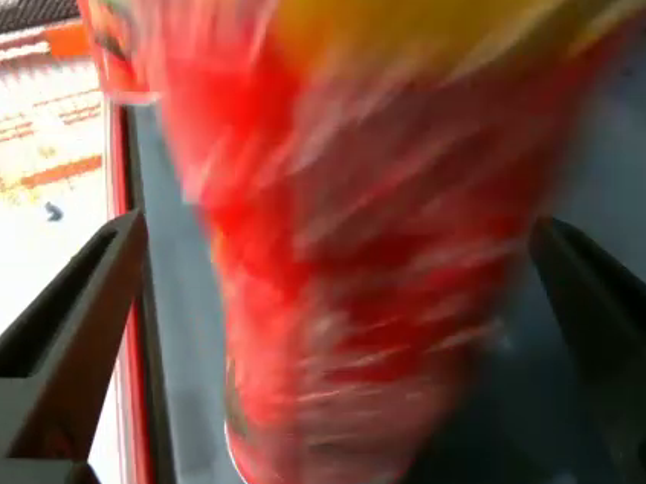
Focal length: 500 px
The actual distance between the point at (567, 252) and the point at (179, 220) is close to 186 mm.
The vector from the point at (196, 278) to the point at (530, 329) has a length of 146 mm.
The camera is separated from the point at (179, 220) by 244 mm.
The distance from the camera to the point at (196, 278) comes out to 222 mm.
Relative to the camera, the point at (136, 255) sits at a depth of 114 mm.
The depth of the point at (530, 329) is 213 mm.
